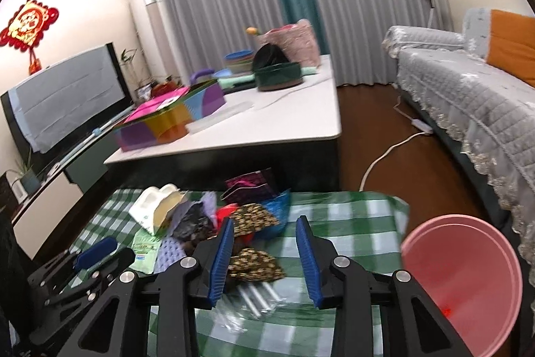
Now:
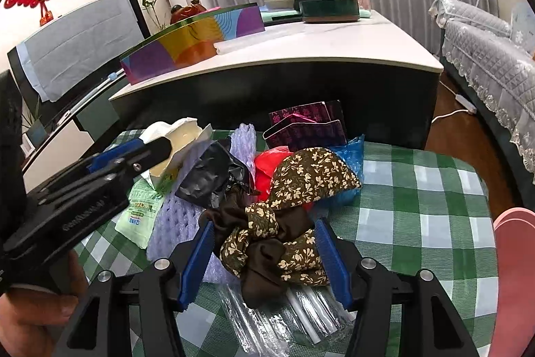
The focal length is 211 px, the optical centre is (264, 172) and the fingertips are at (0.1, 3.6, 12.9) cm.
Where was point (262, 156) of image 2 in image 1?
[221, 211]
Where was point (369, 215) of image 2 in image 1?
[291, 241]
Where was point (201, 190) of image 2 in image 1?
[187, 233]
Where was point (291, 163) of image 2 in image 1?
[234, 213]
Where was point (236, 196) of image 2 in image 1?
[204, 233]
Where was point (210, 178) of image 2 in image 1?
[192, 226]
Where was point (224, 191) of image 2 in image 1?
[197, 231]
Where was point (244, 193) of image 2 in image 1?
[209, 231]
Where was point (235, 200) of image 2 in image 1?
[203, 235]
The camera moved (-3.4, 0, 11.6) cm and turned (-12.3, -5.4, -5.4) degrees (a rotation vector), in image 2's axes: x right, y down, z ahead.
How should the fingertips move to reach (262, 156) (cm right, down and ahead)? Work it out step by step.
Same point in image 1: (221, 211)
Lens distortion: too large to triangulate
Depth ≈ 18.2 cm
Right of the camera = (x - centre x) × depth / focal length = (262 - 264) × 18.2 / 211 = -0.2 cm
Down from the camera = (y - centre y) × depth / focal length = (156 - 172) × 18.2 / 211 = -1.4 cm
Offset = (right, down, depth) - fingertips = (-0.2, -1.4, 18.2) - (0.1, 3.6, 12.9) = (-0.3, -5.0, 5.3) cm
Between the fingers? no
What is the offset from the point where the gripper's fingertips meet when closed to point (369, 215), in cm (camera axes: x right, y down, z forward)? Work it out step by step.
Same point in image 1: (291, 241)
Lens distortion: too large to triangulate
Depth ≈ 15.9 cm
Right of the camera ≈ 8.8 cm
Down from the camera ≈ 3.6 cm
Offset = (right, down, depth) - fingertips = (8.8, 3.6, 15.9) - (0.1, 3.6, 12.9) = (8.7, 0.0, 3.0) cm
Between the fingers? no
